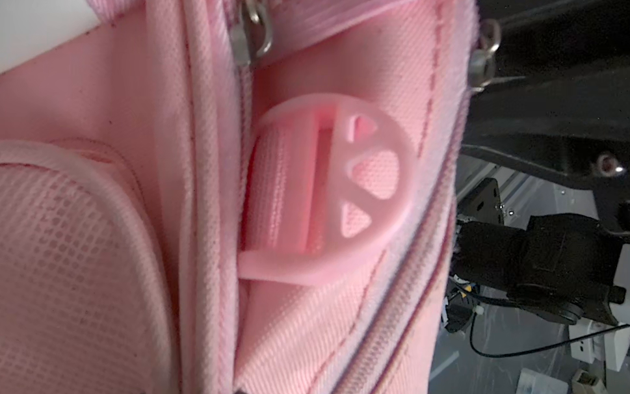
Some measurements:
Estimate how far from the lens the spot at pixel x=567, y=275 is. The camera is 17.6 inches from the spot at pixel x=567, y=275.
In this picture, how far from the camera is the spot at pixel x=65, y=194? Looks like 2.9 inches.
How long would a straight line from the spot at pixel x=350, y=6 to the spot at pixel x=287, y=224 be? Around 1.4 inches, point to point.
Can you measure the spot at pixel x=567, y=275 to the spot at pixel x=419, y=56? Roughly 16.5 inches in a straight line.
